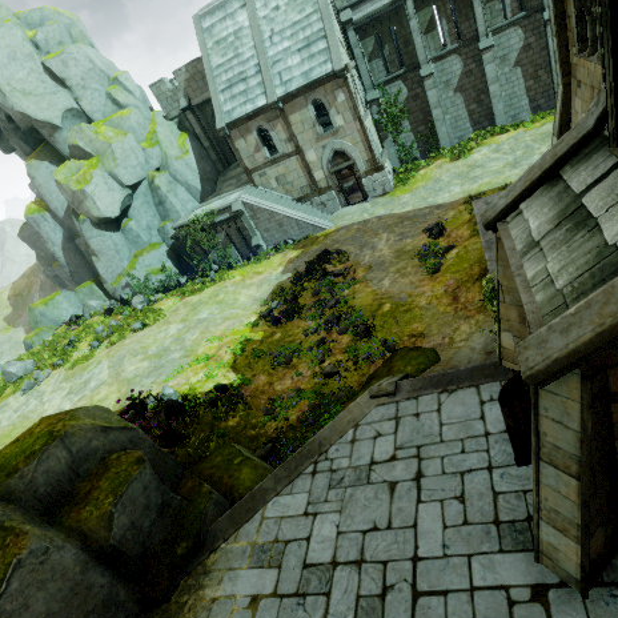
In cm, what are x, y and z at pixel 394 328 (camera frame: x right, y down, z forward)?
(318, 74, 1533)

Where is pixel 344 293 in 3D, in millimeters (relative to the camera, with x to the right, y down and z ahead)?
(1670, -634, 19443)

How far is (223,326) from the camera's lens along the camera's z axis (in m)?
21.6

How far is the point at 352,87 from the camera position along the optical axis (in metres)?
26.6

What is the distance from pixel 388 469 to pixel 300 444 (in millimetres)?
4150

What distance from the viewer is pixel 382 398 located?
1087 centimetres

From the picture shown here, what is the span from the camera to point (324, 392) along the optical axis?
556 inches

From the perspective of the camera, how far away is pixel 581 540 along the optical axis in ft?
16.7

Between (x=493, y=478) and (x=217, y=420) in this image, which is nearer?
(x=493, y=478)

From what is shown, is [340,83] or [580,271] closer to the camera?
[580,271]

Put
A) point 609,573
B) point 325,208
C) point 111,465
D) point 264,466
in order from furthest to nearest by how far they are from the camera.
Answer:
point 325,208 > point 264,466 > point 111,465 > point 609,573

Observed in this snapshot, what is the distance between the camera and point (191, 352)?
20.1m

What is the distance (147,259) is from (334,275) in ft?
54.9

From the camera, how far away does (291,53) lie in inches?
1046

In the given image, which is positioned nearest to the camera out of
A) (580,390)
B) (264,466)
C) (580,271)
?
(580,390)

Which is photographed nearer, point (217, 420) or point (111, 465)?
point (111, 465)

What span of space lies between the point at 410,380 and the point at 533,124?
2266 cm

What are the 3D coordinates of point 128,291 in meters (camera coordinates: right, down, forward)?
(-12.51, -1.10, 31.65)

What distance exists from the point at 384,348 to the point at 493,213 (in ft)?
24.8

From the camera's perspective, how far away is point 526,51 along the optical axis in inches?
1040

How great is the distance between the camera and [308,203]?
2996cm

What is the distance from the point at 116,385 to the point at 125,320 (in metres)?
8.31

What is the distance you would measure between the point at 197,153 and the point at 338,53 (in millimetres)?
13265
